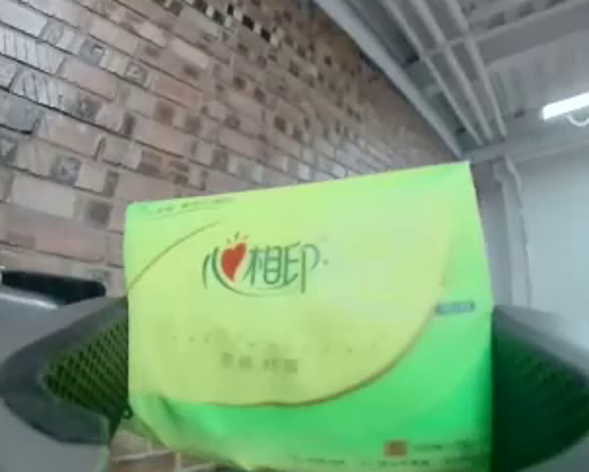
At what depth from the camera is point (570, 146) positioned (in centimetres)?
238.2

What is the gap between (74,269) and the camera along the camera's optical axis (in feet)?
1.473

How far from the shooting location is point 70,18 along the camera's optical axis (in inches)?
15.66

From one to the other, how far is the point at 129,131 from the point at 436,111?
2.616 m

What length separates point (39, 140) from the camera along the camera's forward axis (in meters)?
0.396

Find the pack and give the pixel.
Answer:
(311, 321)

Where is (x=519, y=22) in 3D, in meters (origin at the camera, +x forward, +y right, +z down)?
(1.246, 1.471, -1.269)

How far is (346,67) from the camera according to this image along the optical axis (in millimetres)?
1188

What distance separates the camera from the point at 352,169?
1.131 metres

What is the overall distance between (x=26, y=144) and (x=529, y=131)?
3.640m

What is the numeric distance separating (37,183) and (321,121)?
87.8 centimetres

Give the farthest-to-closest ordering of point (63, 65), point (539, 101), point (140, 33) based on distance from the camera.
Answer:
point (539, 101), point (140, 33), point (63, 65)

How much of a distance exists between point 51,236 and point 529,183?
13.125ft

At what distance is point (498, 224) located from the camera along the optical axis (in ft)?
10.257

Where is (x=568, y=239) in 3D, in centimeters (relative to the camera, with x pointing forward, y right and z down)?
(252.9, 293.7, 21.6)

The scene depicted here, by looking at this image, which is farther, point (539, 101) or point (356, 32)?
point (539, 101)

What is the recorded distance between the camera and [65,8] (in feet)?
1.261

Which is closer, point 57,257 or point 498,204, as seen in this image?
point 57,257
